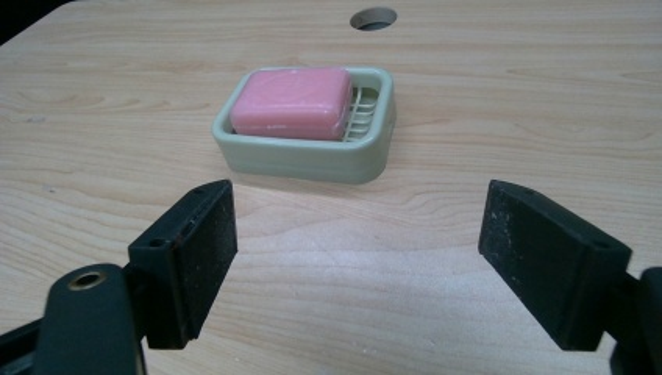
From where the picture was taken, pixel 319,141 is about 213mm away.
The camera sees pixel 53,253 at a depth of 235mm.
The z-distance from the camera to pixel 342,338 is 170mm.
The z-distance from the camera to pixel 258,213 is 226mm.
